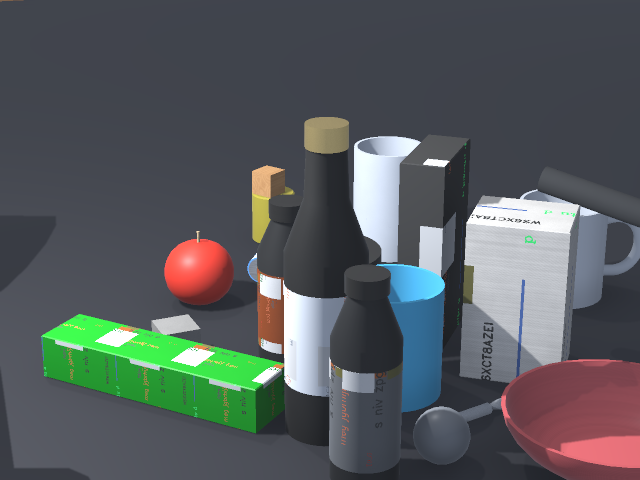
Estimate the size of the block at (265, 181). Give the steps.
Real span ≈ 3.2 cm
Edge pixels: (252, 181), (284, 181)
Span in pixels = 284 - 252 = 32 px
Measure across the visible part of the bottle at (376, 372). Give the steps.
Real span ≈ 4.7 cm
Edge pixels: (330, 372), (402, 372)
Span in pixels = 402 - 330 = 72 px
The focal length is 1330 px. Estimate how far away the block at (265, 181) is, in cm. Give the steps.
Distance = focal length × real span / span in pixels = 1330 × 3.2 / 32 = 133.0 cm
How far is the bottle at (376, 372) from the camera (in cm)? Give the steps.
Distance = focal length × real span / span in pixels = 1330 × 4.7 / 72 = 86.8 cm
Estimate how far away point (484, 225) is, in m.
1.005
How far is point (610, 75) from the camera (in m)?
1.992
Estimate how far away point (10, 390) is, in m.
1.031
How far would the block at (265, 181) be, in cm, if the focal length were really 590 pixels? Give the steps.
Distance = focal length × real span / span in pixels = 590 × 3.2 / 32 = 59.0 cm
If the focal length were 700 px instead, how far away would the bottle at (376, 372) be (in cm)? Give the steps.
Distance = focal length × real span / span in pixels = 700 × 4.7 / 72 = 45.7 cm
